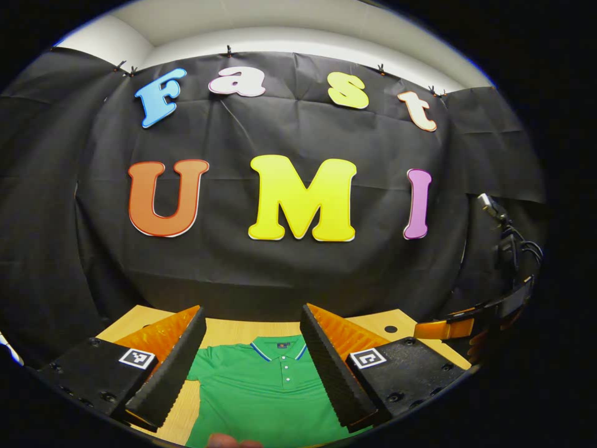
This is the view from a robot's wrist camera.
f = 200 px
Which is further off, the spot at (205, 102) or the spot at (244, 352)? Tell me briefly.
the spot at (205, 102)
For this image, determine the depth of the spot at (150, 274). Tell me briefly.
It's about 21.5 in away.
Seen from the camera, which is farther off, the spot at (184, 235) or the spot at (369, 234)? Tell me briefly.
That would be the spot at (369, 234).
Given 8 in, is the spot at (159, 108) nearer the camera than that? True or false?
False
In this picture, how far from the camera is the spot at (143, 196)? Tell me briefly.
20.9 in from the camera.
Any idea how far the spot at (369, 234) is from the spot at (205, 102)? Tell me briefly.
Estimated: 32.4 in.
